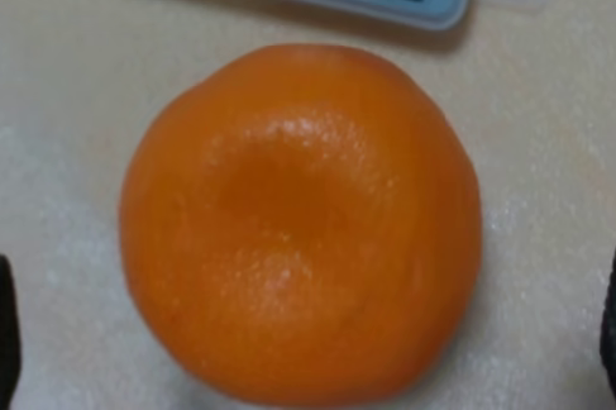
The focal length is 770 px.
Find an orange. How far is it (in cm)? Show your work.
Position in the image: (301, 204)
Edge pixels: (120, 225), (480, 225)
Size in pixels = 480 − 120 = 360 px
True size ≈ 6.8 cm
Depth = focal length × true size ÷ size in pixels = 770 × 6.8 ÷ 360 = 14.5 cm
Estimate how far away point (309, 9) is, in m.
0.192
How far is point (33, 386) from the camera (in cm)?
20.0
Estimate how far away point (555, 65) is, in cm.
19.1
